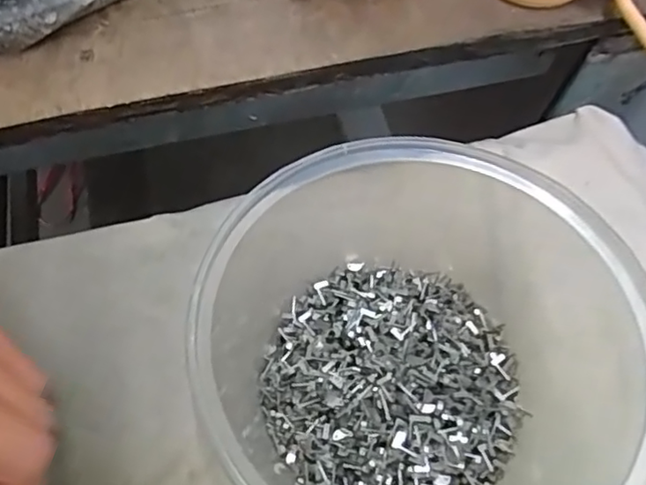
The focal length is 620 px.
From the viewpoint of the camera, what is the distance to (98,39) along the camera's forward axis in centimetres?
29.9

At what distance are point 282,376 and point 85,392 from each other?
81 millimetres

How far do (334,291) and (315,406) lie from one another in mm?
48

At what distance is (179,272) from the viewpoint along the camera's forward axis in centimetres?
27.5

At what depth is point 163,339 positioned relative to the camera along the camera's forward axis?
0.833ft

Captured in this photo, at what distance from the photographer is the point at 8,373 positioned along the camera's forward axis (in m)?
0.199

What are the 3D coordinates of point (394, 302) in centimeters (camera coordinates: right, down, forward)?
(2.8, 2.5, 25.8)

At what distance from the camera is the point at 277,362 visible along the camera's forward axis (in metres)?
0.255

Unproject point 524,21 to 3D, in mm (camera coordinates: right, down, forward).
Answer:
(95, -106, 314)

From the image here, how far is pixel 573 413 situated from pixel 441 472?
0.162 feet

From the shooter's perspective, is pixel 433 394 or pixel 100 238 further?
pixel 100 238

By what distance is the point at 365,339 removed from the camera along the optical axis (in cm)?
24.8

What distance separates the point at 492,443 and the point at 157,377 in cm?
13.2

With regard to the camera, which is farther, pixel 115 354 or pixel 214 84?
pixel 214 84

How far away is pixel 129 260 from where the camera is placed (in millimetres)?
277

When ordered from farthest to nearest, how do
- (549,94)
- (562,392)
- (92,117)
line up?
(549,94), (92,117), (562,392)

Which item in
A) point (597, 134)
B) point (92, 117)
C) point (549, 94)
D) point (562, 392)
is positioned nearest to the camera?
point (562, 392)

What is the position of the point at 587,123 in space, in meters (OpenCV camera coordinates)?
(0.126, -0.057, 0.321)

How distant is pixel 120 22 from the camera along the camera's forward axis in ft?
1.003

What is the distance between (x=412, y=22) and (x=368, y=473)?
0.684 ft

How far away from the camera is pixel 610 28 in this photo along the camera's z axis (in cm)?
32.4

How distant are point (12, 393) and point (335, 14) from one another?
234 millimetres

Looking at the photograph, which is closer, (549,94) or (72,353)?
(72,353)
